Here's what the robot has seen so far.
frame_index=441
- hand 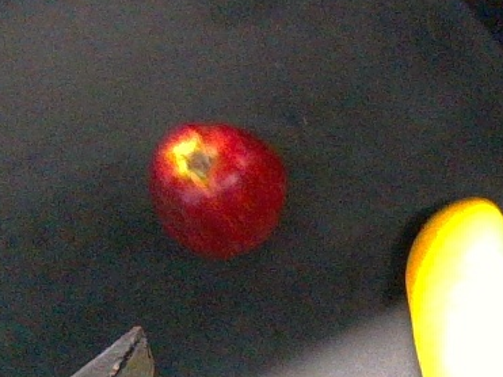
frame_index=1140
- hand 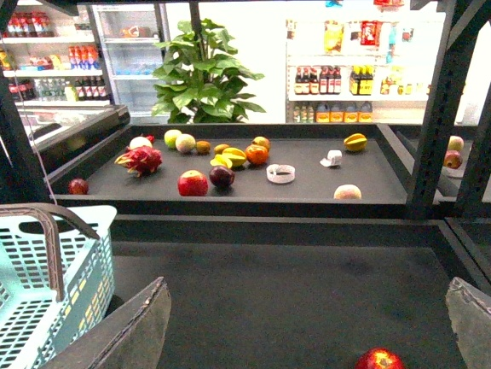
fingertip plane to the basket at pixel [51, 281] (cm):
25.1
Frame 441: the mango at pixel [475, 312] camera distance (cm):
26.2
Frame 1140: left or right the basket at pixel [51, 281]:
left
